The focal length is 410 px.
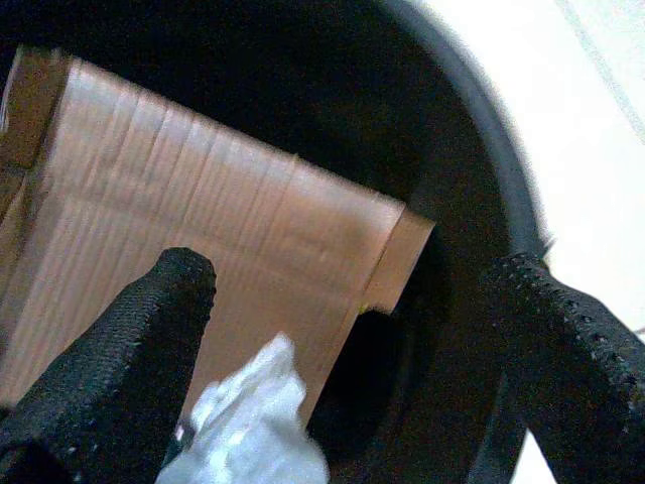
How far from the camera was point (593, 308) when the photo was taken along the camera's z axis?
7.3 centimetres

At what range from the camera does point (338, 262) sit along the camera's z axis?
0.755ft

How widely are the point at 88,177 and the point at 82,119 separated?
2.9 cm

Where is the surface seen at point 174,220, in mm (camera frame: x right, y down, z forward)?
(-80, -10, 219)

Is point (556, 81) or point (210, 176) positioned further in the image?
point (556, 81)

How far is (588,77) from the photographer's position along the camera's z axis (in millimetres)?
511

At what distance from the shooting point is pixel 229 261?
0.225 meters

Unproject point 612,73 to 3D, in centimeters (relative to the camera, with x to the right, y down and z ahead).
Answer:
(36.6, -21.1, 51.6)

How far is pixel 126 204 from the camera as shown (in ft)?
0.698

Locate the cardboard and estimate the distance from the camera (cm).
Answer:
(242,257), 22.6 cm

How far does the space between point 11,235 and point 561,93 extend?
0.565 metres

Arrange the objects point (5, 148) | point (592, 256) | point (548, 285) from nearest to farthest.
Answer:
1. point (548, 285)
2. point (5, 148)
3. point (592, 256)

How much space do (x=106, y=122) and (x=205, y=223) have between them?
0.069m

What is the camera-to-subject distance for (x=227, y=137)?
0.221m

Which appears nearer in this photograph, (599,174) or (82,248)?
(82,248)

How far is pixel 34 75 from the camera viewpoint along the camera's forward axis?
18.8 cm

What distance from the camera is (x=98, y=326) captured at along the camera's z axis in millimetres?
68
